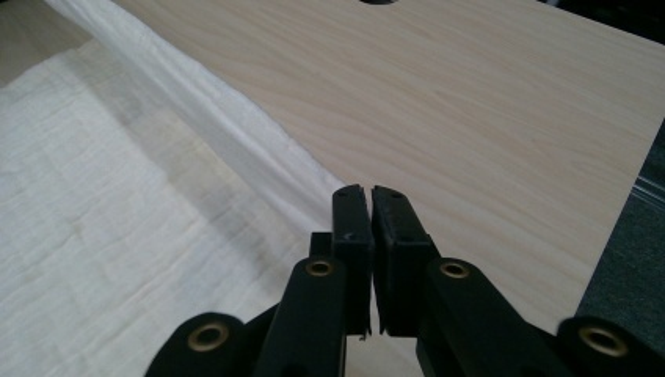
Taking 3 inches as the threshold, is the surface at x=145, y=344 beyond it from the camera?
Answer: Yes.
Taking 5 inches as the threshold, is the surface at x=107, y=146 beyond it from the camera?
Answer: Yes.
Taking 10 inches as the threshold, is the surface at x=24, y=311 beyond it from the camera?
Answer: No.
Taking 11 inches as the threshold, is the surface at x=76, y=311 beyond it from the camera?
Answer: No.
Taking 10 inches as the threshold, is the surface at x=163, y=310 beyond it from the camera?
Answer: No.
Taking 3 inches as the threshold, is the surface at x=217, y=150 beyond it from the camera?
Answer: Yes.
